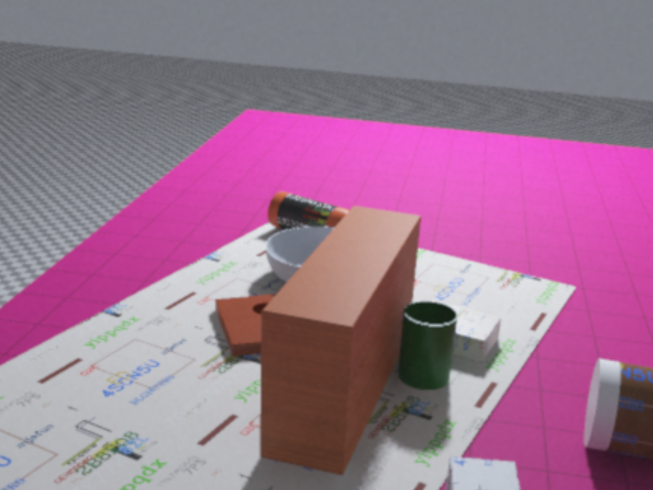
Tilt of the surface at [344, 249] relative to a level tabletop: 0 deg
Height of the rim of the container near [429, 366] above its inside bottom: 5.9 centimeters
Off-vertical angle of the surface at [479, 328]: 90 deg
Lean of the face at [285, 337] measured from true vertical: 0 deg
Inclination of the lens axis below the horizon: 22 deg
